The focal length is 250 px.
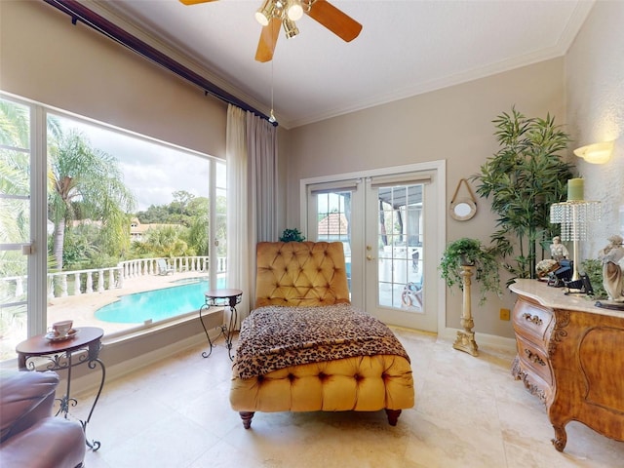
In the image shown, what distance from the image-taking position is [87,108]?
1790 mm

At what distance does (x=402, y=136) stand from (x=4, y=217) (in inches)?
133

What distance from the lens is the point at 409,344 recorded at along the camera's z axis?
99.1 inches

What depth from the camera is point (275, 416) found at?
153cm

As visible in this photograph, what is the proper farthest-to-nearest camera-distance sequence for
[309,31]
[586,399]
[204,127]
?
[204,127] > [309,31] > [586,399]

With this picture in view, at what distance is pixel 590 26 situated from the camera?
5.96ft

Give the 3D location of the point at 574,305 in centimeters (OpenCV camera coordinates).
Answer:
(131, 36, 125)

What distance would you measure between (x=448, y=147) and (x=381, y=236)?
120cm

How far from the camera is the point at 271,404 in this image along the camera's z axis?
136cm

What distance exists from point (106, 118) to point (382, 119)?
270cm

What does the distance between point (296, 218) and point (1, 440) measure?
311 centimetres

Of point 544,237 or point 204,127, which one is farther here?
point 204,127

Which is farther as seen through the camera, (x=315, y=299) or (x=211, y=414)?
(x=315, y=299)

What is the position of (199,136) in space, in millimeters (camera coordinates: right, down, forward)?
(-1142, -984, 2531)

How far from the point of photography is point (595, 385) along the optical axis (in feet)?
3.99

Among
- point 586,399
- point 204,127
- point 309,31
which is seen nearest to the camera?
point 586,399

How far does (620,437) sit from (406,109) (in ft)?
9.67

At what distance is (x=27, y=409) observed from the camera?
30.3 inches

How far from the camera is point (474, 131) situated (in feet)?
8.30

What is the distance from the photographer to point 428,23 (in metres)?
1.95

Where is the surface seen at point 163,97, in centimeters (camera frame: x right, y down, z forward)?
(-133, -123, 224)

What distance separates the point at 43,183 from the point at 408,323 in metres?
3.45

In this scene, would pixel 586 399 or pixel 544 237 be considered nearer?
pixel 586 399
